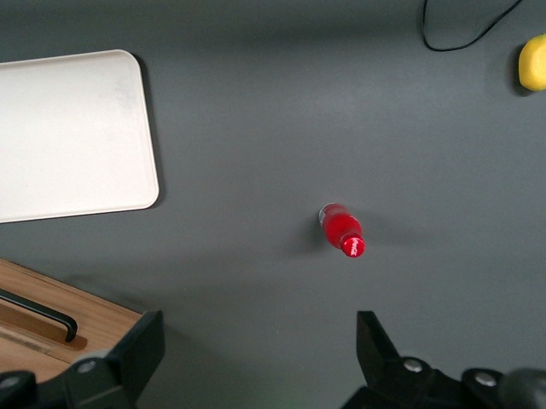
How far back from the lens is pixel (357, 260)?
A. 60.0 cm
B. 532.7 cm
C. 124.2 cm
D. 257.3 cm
A.
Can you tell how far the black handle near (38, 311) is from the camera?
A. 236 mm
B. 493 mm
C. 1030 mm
B.
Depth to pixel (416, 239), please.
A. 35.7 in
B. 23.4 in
B.
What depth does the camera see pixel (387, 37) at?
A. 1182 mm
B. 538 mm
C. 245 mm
B.
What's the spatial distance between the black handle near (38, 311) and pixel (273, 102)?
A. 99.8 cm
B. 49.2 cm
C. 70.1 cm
B.
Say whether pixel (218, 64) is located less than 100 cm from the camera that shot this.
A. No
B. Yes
B.
